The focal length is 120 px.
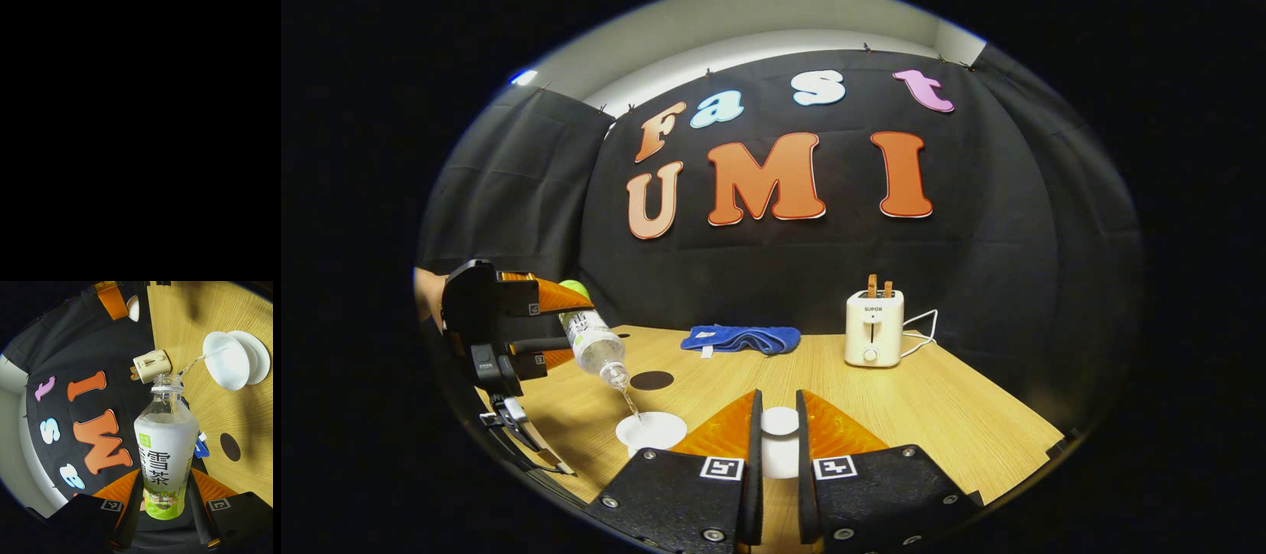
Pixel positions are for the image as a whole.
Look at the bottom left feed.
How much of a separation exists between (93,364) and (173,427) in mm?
755

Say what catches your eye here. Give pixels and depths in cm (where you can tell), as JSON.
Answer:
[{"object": "tilted bottle", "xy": [165, 447], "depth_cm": 8.3}, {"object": "teacup", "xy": [226, 360]}]

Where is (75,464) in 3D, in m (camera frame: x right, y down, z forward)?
(-0.409, 0.333, 0.657)

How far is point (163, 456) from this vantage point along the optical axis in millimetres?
85

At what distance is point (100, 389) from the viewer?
71.2 centimetres

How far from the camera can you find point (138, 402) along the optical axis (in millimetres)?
731

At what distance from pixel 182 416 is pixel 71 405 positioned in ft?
2.62

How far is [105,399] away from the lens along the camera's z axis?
2.385 feet

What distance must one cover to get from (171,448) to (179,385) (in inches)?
2.29

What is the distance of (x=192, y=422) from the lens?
3.29 inches

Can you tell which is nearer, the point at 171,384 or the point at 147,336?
the point at 171,384

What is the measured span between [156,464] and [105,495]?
5.7cm

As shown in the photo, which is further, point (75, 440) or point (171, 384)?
point (75, 440)

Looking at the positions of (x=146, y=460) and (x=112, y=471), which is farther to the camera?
(x=112, y=471)

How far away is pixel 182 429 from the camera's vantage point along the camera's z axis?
78 mm

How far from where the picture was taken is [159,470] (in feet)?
0.30

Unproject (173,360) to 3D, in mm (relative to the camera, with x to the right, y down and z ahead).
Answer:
(146, -280, 454)

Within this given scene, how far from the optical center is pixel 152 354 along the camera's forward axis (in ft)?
1.67
